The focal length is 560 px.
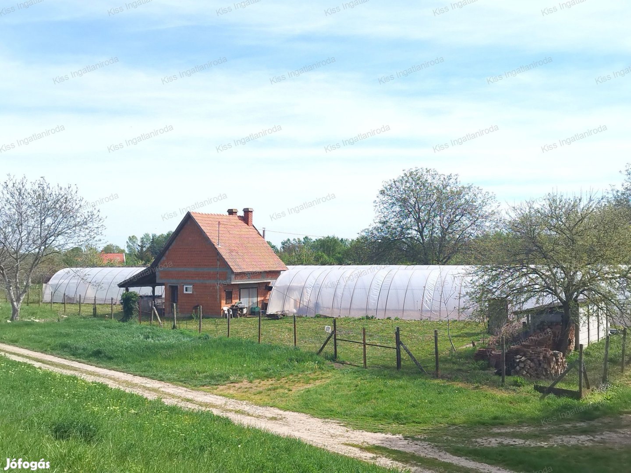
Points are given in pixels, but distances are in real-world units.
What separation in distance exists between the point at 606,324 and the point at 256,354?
644 inches

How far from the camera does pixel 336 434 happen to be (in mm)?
12000

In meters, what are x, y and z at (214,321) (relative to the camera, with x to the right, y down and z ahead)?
(-6.30, 5.29, 34.56)

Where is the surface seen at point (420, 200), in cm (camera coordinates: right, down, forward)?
(1145, -391, 6100)

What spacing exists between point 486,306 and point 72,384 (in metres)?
13.7

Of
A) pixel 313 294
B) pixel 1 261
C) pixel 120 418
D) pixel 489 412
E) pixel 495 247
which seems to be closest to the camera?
pixel 120 418

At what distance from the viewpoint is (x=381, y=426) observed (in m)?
12.7

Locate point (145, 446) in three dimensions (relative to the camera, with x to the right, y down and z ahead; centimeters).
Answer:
(-240, 297, 786)

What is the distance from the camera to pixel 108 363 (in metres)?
19.7

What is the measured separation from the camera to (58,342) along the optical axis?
75.3ft

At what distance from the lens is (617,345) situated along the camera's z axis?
23.2 meters

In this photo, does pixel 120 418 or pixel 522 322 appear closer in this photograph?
pixel 120 418

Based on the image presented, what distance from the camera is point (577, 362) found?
1766cm

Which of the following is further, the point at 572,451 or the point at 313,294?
the point at 313,294

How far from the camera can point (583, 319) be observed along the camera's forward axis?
23.1m

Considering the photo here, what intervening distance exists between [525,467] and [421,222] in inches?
2047

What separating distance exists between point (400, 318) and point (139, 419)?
88.8 feet

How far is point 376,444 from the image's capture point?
1131cm

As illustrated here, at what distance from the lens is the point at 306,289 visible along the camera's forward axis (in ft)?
129

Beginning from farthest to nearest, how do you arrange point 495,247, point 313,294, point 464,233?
point 464,233 → point 313,294 → point 495,247

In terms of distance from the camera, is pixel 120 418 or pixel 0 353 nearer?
pixel 120 418

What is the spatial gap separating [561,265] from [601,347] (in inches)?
308

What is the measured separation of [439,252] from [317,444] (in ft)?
166
